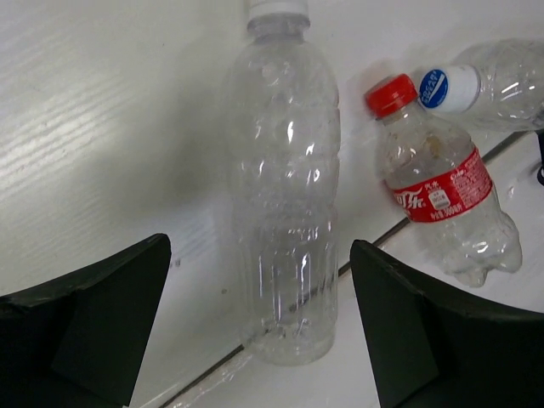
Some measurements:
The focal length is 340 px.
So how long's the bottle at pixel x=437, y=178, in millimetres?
152
